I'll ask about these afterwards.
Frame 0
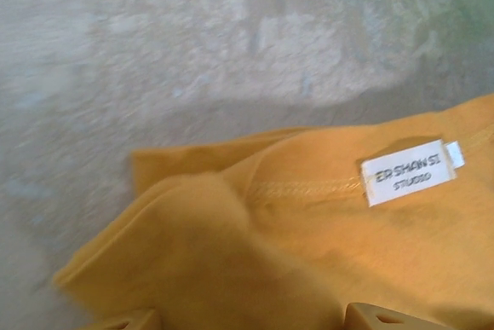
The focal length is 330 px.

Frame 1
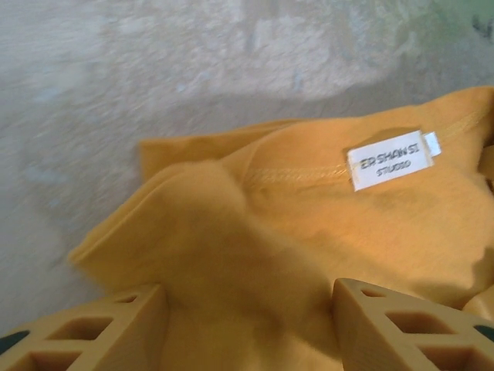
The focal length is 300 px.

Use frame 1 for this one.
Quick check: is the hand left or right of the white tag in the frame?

Left

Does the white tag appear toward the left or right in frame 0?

Right

